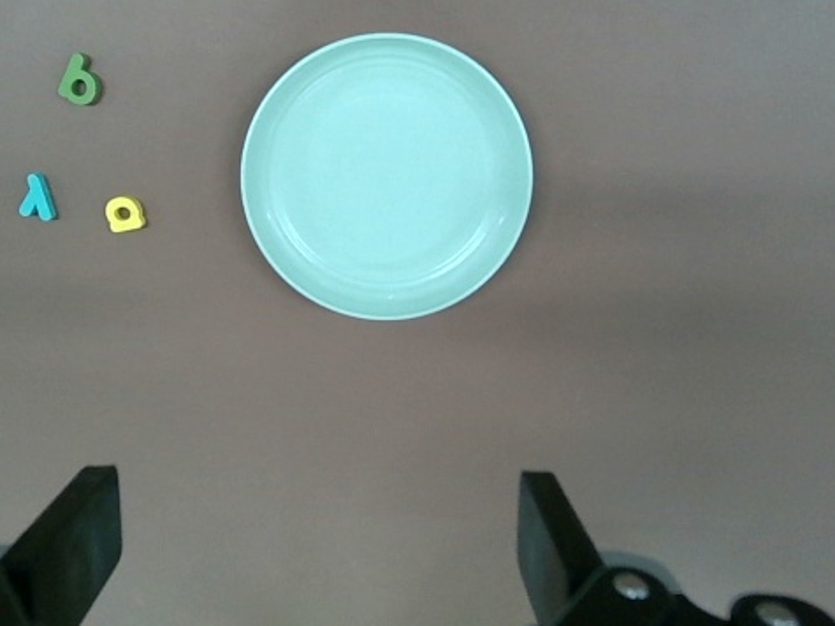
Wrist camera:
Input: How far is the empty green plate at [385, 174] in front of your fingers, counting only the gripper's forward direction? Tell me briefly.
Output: 0.330 m.
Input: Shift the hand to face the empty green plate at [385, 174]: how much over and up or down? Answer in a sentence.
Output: Correction is 0.025 m right and 0.067 m up.
